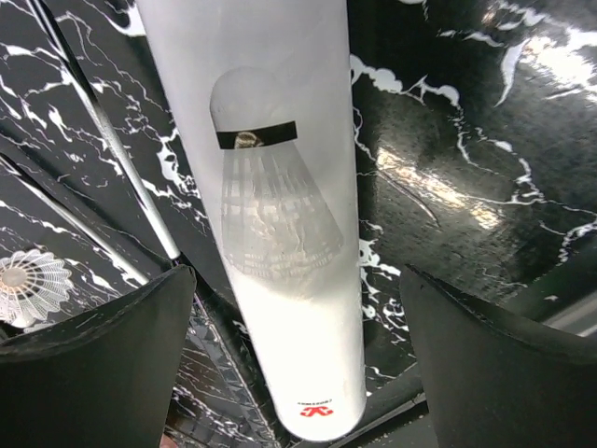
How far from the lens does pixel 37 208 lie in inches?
11.44

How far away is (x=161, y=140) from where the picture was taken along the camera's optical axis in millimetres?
210

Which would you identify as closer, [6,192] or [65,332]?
[65,332]

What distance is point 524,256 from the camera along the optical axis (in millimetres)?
184

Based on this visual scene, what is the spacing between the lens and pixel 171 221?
25.0 centimetres

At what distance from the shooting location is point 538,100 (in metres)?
0.141

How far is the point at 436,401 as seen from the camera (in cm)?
11.0

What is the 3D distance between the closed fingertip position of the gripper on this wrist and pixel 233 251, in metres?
0.028

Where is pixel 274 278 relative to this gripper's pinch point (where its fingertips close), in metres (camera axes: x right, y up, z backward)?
(-0.010, -0.002, -0.004)

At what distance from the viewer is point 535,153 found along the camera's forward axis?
0.153 meters

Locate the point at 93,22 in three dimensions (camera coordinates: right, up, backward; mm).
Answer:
(-103, 101, -179)

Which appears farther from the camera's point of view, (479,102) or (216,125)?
(479,102)

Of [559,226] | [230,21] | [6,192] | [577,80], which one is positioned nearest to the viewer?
[230,21]

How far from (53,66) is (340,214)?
186 millimetres

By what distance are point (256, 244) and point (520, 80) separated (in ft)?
0.393

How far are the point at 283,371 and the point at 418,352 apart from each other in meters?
0.095

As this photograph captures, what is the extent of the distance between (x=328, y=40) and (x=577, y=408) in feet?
0.343

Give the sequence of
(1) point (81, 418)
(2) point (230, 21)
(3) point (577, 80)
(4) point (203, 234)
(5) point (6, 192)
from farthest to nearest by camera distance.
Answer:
(5) point (6, 192) > (4) point (203, 234) > (3) point (577, 80) > (2) point (230, 21) > (1) point (81, 418)

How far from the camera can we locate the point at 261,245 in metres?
0.142

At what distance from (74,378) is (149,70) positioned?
0.533 feet

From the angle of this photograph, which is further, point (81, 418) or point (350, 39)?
point (350, 39)

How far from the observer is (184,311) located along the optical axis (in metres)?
0.135

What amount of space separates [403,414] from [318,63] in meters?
0.305

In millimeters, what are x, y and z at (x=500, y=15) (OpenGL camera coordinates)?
(71, 76, -129)

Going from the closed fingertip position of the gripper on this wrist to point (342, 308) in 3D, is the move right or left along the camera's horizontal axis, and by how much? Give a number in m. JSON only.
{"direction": "right", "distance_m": 0.021}

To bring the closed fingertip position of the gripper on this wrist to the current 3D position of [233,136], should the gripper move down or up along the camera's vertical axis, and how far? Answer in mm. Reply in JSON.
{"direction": "up", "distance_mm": 48}

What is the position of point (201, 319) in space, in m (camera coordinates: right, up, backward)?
(-0.065, -0.059, -0.236)
